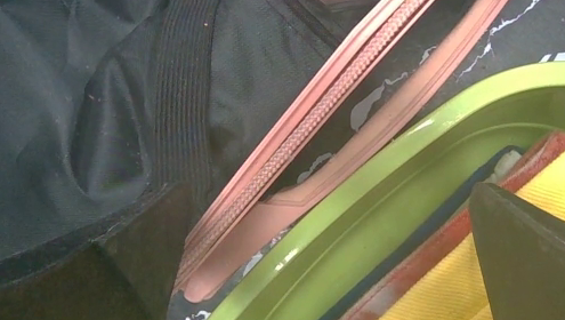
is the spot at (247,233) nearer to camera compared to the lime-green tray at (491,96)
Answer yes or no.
no
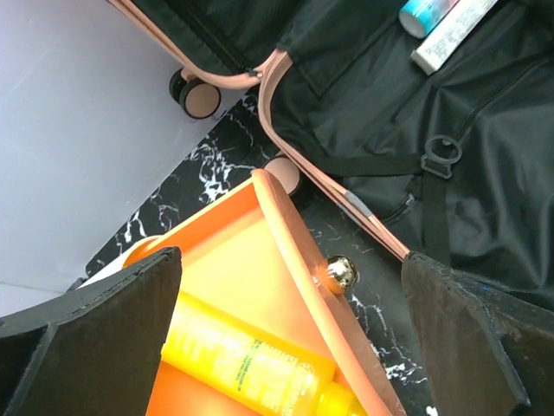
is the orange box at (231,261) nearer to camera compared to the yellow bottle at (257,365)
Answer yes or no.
no
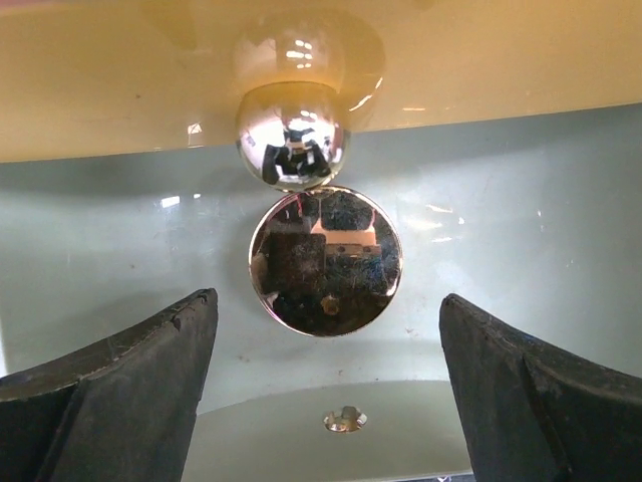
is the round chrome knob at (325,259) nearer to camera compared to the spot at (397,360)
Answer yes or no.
yes
